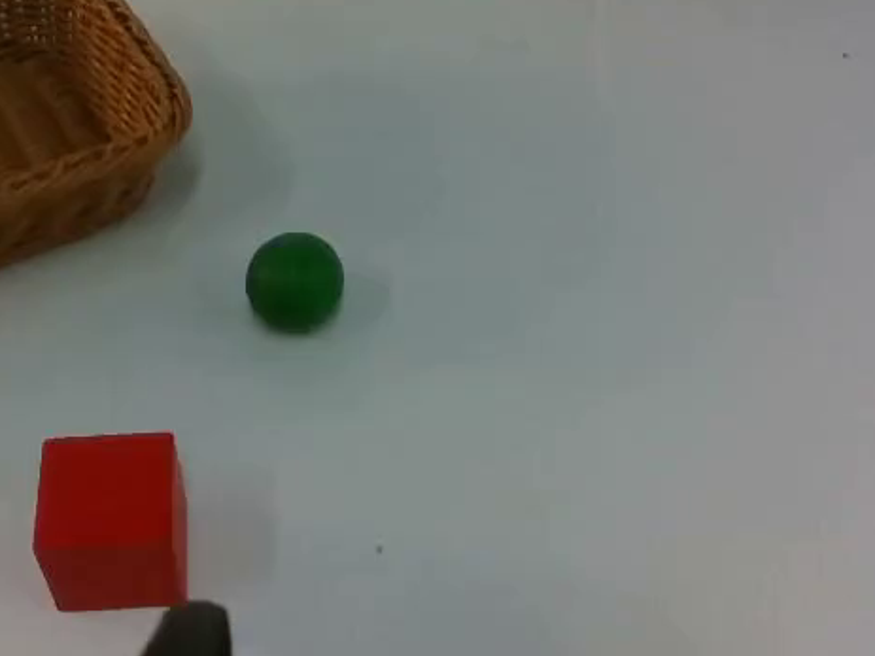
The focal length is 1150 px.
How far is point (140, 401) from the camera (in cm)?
49.8
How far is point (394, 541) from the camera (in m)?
0.45
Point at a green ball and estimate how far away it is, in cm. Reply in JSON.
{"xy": [293, 276], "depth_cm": 49.3}
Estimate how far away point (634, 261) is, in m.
0.54
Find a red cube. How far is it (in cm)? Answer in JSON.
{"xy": [108, 545], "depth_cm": 39.7}
